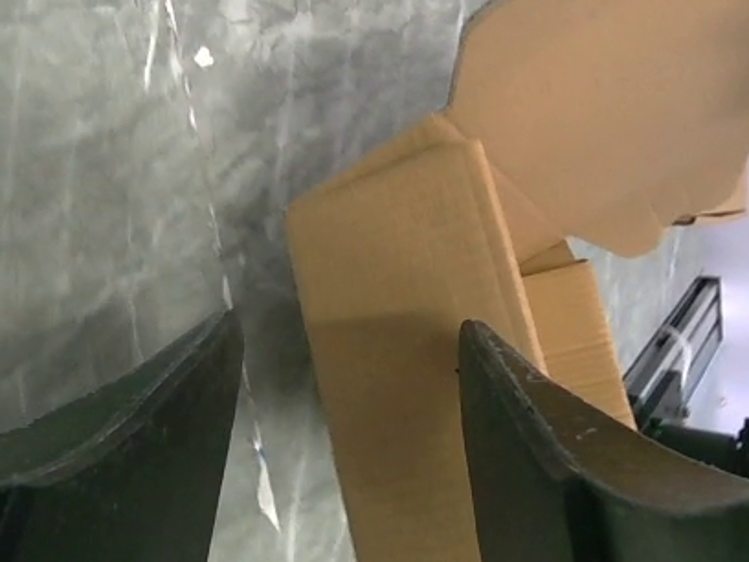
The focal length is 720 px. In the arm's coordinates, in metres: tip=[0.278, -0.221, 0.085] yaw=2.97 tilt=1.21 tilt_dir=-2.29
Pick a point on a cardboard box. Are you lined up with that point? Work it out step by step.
Cardboard box: at (617, 85)
Where the gripper would land if lowered straight down: (132, 316)
Gap right in the image ≈ 0.076 m
Gap up in the image ≈ 0.064 m
Image right, in the arm's axes = (cos(yaw), sin(yaw)) = (cos(2.97), sin(2.97)) = (-0.985, 0.171)
Image up, in the arm's axes = (-sin(yaw), cos(yaw)) = (-0.171, -0.985)
Move = gap right * image right + gap up * image up = 0.076 * (-0.985, 0.171) + 0.064 * (-0.171, -0.985) = (-0.086, -0.050) m
Target = tip + move = (0.278, -0.221) + (-0.086, -0.050) = (0.192, -0.271) m
Distance to move = sqrt((-0.086)^2 + (-0.050)^2) = 0.099 m
Lined up (within 0.02 m)? 0.099 >= 0.02, so no
